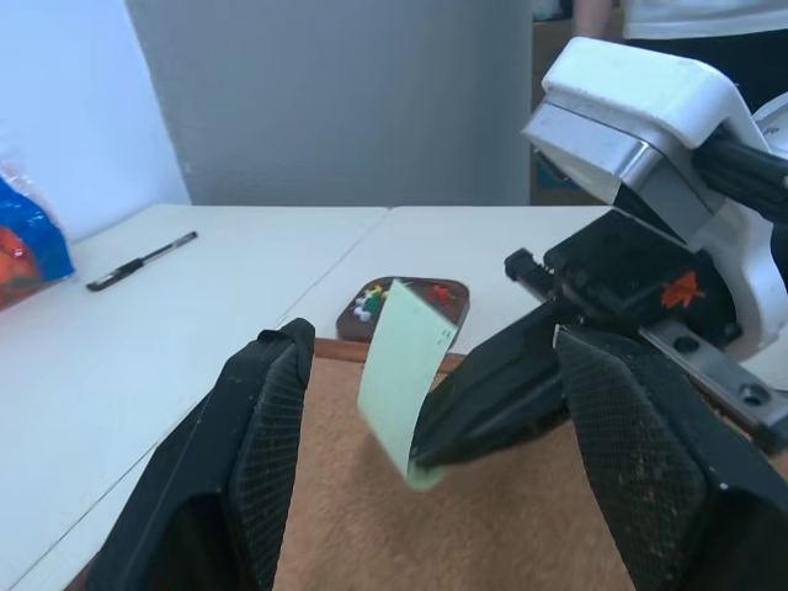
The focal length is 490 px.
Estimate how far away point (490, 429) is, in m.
0.135
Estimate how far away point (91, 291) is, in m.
0.491
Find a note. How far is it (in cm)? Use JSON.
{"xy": [402, 371], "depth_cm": 15.7}
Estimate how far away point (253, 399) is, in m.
0.070
